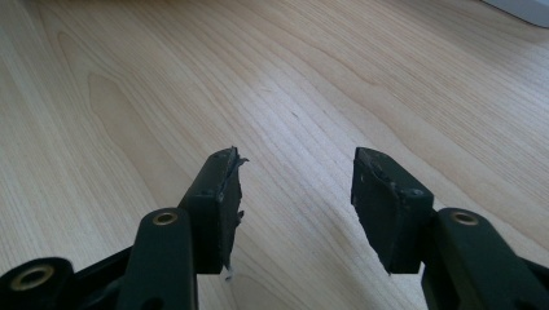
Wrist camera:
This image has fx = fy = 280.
The depth at the point at (391,110) is 16 centimeters.
The point at (39,221) has a depth from the camera of 16 centimeters.
From the look of it, the point at (29,173) is 17 centimeters from the camera.
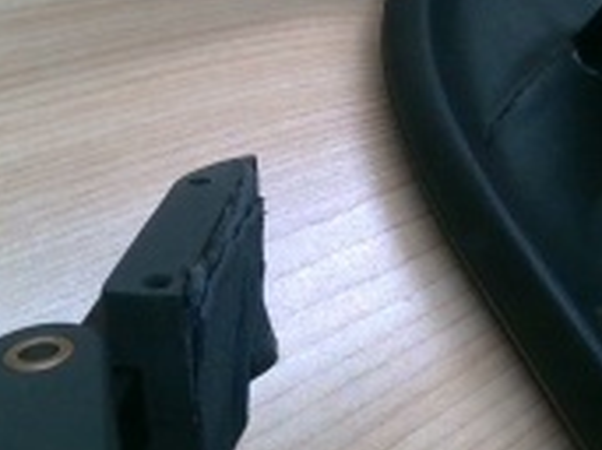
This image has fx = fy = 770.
The depth at the point at (202,54) is 20 centimeters.
The point at (343,72) has a depth from the camera of 21 centimeters.
From the look of it, the point at (230,247) is 9 centimeters from the camera.
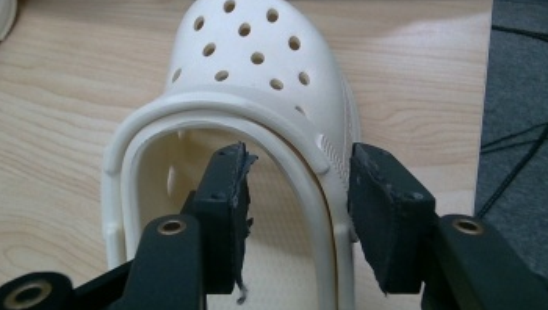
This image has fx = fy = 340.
The depth at the point at (246,281) is 18 centimeters.
The point at (14,193) has a depth from the camera of 22 centimeters.
From the look of it, the point at (263,238) is 19 centimeters from the camera.
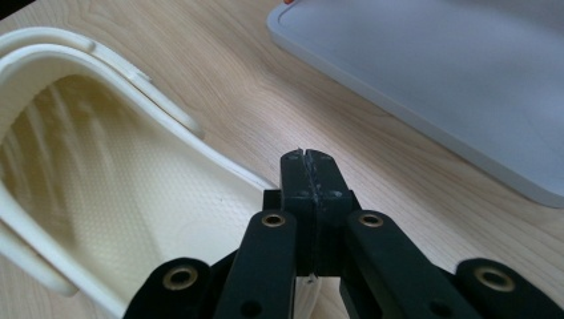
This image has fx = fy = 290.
The depth at the point at (299,13) is 24 centimeters.
The point at (274,24) has a depth from the camera of 24 centimeters.
From the look of it, the point at (303,118) is 20 centimeters from the camera.
